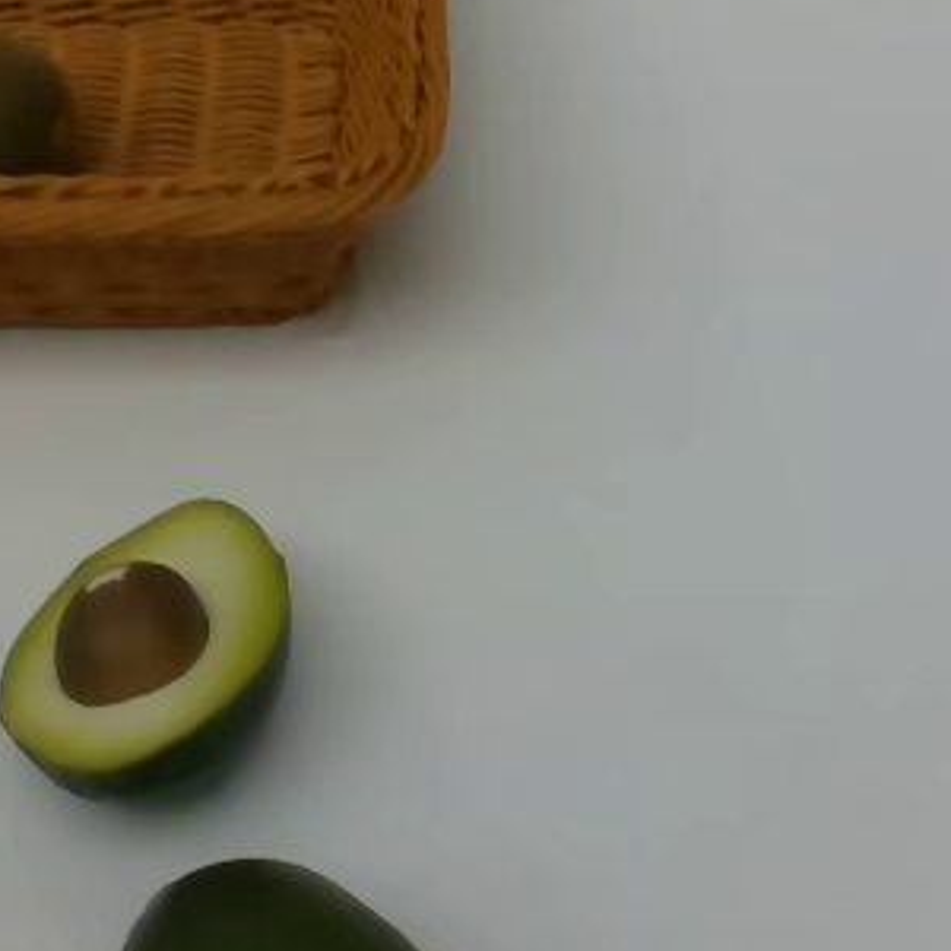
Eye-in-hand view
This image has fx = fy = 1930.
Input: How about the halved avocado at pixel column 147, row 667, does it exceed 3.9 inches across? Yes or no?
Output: No
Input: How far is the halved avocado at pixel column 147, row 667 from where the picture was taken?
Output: 16.9 inches
